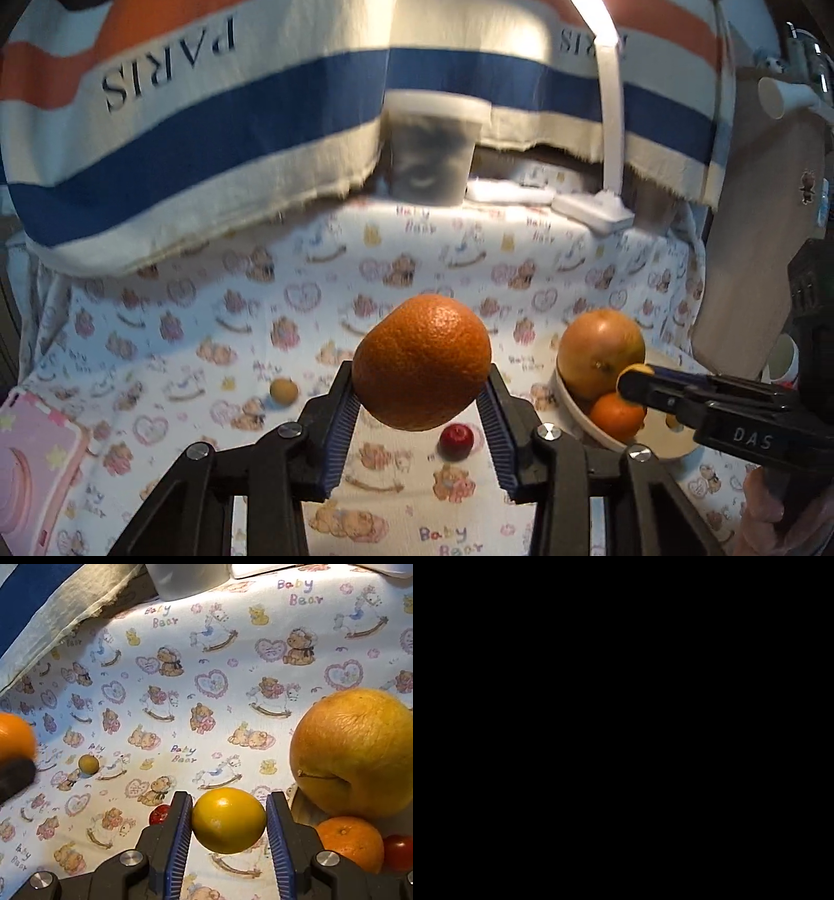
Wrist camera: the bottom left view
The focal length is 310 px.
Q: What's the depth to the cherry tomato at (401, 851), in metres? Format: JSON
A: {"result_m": 0.143}
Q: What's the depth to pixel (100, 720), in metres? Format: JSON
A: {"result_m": 0.397}
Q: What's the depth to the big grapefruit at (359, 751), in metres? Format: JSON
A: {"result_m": 0.142}
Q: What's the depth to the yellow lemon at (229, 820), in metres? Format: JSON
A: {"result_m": 0.119}
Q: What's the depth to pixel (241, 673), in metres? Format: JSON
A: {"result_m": 0.291}
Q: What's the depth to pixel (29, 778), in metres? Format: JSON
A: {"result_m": 0.155}
